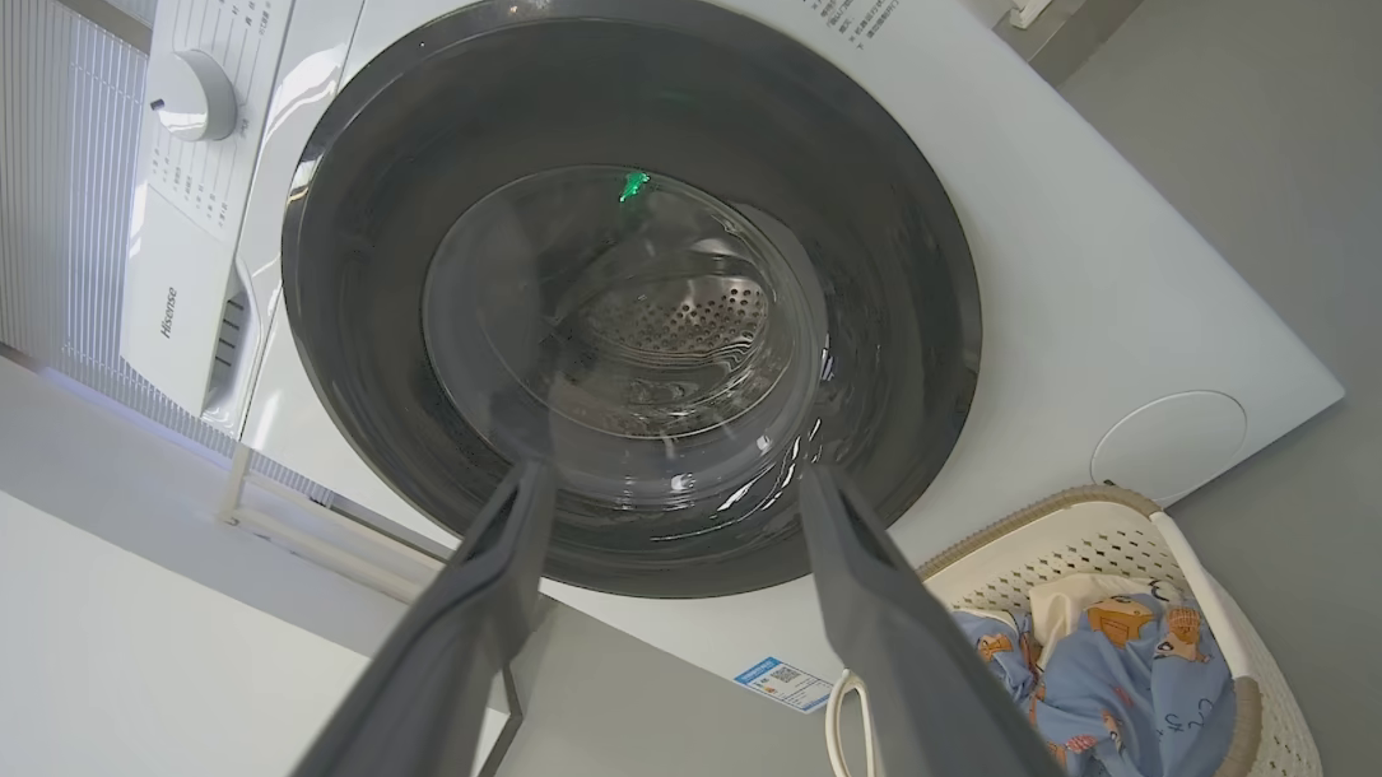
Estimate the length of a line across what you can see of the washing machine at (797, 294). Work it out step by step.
Real size ~ 79.0 cm
Edges: (159, 0), (1203, 482)
Size in the image = sqrt((1203 - 159)**2 + (482 - 0)**2) = 1150 px
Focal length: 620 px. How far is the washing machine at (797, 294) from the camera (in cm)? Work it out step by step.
Depth = focal length * real size / size in the image = 620 * 79.0 / 1150 = 42.6 cm
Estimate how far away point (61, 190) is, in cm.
115.8
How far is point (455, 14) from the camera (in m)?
0.31
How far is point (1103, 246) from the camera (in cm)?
37.4
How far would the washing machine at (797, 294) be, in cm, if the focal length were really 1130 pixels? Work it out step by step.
Depth = focal length * real size / size in the image = 1130 * 79.0 / 1150 = 77.6 cm
